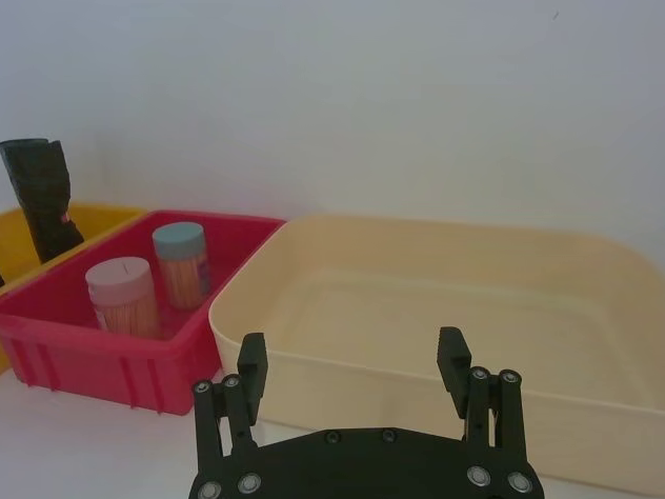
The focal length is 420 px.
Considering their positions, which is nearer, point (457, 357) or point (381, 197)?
point (457, 357)

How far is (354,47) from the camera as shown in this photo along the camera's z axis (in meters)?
0.415

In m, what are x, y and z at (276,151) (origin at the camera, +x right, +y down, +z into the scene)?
(-0.065, -0.113, 0.478)

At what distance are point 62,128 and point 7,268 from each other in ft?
0.620

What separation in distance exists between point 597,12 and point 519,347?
308mm

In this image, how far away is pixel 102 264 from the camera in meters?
0.356

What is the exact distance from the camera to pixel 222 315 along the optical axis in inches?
12.74

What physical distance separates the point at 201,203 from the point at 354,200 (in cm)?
19.7

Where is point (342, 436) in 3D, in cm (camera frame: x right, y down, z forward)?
(0.3, 5.1, 11.3)

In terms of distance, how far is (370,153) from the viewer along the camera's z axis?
45.5cm

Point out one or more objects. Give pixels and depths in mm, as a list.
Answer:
- cream tray (418,302): 455 mm

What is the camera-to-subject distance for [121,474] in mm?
274

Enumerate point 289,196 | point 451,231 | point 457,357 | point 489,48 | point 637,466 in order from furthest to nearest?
point 289,196 > point 451,231 > point 489,48 > point 637,466 > point 457,357

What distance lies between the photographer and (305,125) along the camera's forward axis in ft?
1.503

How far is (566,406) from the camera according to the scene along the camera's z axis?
228 mm

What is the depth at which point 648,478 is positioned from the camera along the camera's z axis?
247 mm

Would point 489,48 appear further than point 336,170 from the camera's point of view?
No

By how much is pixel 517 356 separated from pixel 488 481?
30.8 centimetres
